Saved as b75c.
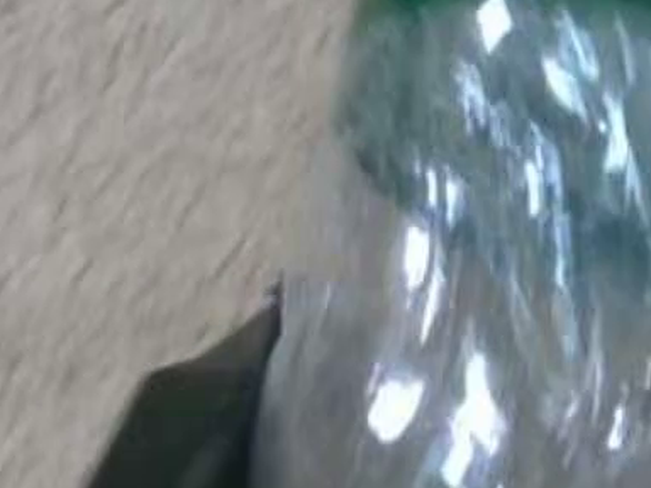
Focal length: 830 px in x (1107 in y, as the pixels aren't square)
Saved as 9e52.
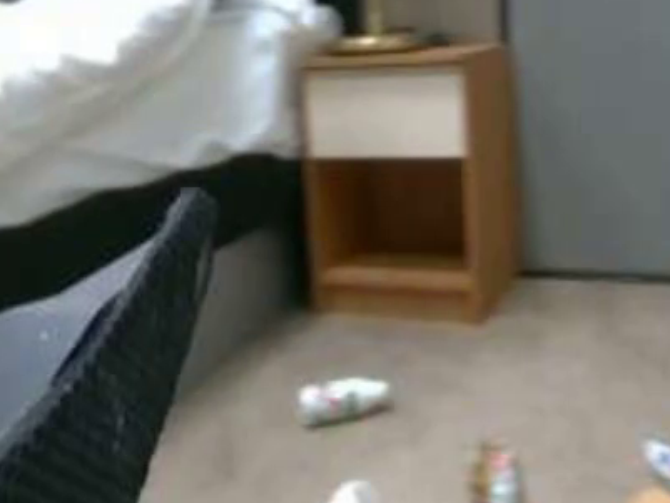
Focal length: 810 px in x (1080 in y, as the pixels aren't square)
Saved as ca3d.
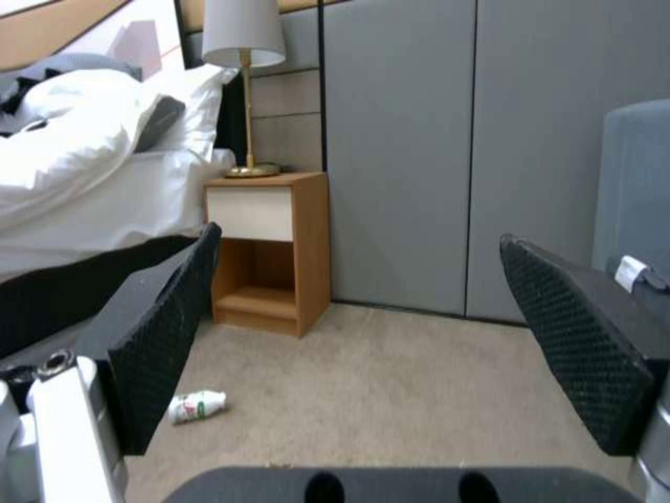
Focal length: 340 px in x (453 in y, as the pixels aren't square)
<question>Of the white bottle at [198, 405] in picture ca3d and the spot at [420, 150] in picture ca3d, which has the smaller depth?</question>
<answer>The white bottle at [198, 405] in picture ca3d</answer>
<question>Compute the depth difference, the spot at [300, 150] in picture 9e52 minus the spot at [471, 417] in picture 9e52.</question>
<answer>Around 45.0 cm</answer>
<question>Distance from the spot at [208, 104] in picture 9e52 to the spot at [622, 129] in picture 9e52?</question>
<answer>Around 87.8 cm</answer>
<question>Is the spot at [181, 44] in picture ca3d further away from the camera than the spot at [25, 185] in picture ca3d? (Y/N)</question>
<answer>Y</answer>
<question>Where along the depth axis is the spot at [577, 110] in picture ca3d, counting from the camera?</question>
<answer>Around 105.9 cm</answer>
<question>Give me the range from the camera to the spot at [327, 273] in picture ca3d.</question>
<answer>Around 139.7 cm</answer>
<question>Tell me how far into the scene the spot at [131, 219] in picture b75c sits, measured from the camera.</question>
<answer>Around 15.7 cm</answer>
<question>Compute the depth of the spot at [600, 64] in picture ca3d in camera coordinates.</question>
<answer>Around 102.1 cm</answer>
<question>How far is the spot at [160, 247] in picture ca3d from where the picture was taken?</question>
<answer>Around 108.8 cm</answer>
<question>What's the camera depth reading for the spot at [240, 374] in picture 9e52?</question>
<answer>Around 157.3 cm</answer>
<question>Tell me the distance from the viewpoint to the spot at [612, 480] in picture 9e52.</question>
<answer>Around 108.6 cm</answer>
